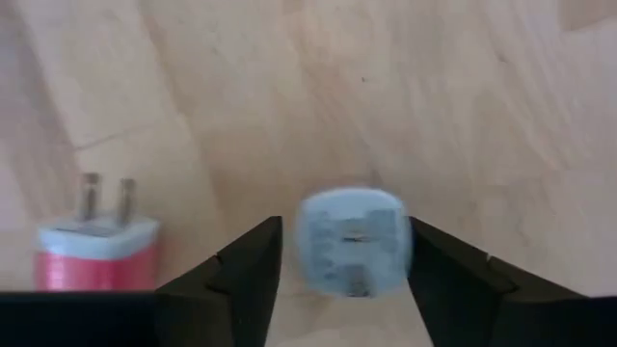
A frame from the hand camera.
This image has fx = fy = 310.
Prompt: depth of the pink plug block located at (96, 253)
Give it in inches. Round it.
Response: 4

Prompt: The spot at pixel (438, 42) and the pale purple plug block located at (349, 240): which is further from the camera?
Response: spot at pixel (438, 42)

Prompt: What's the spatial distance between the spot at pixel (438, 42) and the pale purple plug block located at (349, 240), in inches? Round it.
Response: 3

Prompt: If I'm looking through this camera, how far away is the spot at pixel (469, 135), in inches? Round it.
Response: 5

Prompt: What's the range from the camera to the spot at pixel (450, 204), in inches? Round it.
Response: 5

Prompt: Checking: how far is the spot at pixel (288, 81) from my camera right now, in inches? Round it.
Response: 5

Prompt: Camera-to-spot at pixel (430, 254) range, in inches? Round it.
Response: 3

